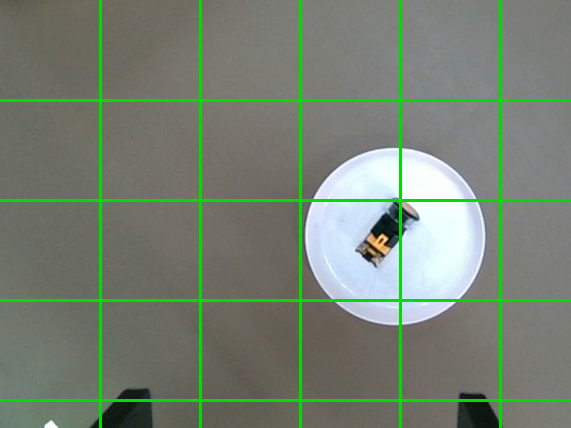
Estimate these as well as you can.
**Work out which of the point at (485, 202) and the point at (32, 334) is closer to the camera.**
Of the point at (485, 202) and the point at (32, 334), the one in front from the camera's view is the point at (485, 202).

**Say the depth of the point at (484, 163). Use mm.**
The point at (484, 163) is at a depth of 523 millimeters.

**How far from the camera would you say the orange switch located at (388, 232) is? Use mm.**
From the viewpoint of this photo, the orange switch located at (388, 232) is 520 millimeters away.

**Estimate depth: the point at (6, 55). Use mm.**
In camera coordinates, the point at (6, 55) has a depth of 634 millimeters.

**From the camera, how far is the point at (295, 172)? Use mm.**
The distance from the camera to the point at (295, 172) is 570 millimeters.

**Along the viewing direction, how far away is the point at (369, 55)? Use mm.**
The camera sees the point at (369, 55) at a depth of 539 millimeters.

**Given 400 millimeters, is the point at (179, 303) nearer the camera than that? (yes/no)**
no

